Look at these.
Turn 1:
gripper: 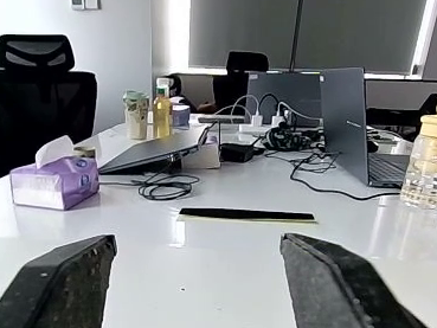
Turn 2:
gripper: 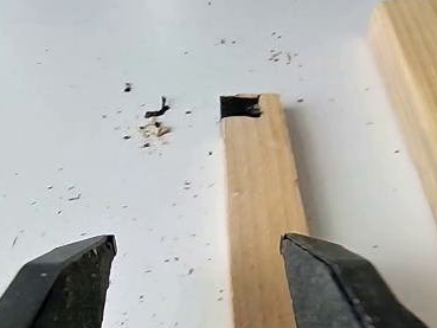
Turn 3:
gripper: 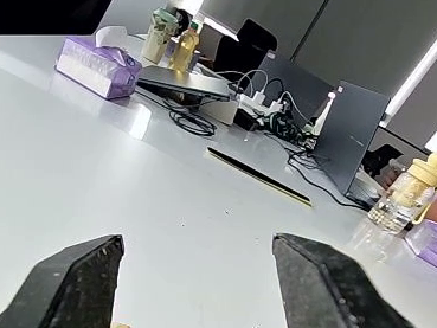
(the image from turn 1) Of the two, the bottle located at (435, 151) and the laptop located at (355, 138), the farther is the laptop.
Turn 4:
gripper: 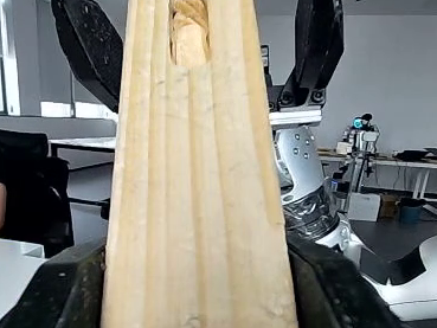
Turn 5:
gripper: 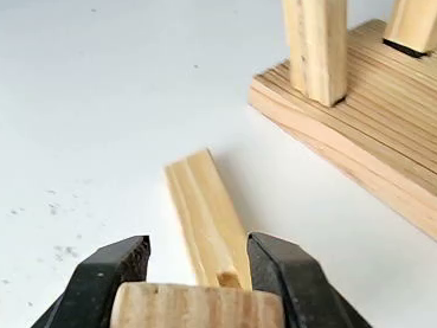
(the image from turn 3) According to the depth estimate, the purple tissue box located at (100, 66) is 585 millimeters from the camera.
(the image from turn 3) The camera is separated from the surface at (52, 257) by 74 millimeters.
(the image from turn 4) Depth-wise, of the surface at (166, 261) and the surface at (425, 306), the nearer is the surface at (166, 261).
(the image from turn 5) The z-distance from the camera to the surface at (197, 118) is 295 millimeters.
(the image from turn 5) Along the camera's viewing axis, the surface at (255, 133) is 279 millimeters out.
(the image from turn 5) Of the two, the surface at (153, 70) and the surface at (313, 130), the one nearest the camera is the surface at (313, 130).
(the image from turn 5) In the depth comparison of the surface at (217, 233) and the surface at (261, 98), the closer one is the surface at (217, 233).
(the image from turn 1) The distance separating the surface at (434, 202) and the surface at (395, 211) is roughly 68 millimeters.
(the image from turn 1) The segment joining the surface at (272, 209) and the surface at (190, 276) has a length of 267 millimeters.
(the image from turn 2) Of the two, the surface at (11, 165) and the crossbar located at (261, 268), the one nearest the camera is the crossbar located at (261, 268).
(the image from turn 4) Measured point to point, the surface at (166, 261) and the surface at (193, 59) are 51 millimeters apart.
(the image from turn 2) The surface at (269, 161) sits 145 millimeters from the camera.
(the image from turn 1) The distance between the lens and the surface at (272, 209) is 620 millimeters.
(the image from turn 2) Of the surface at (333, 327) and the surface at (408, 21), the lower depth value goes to the surface at (333, 327).
